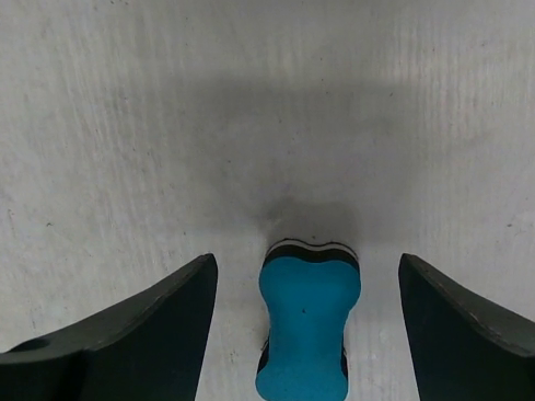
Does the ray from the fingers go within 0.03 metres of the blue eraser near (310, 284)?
yes

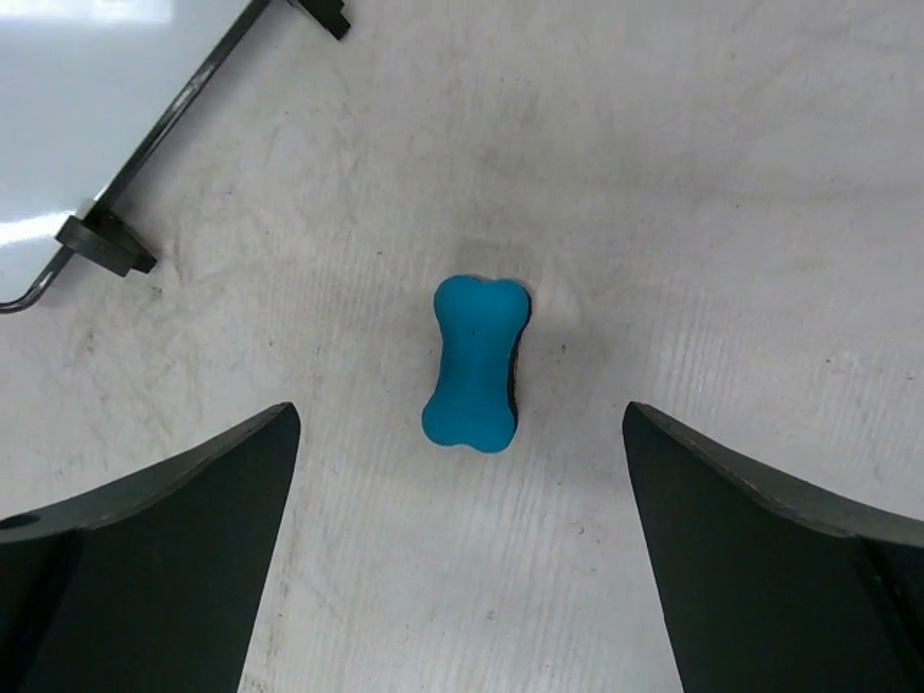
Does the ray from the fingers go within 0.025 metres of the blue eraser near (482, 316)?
no

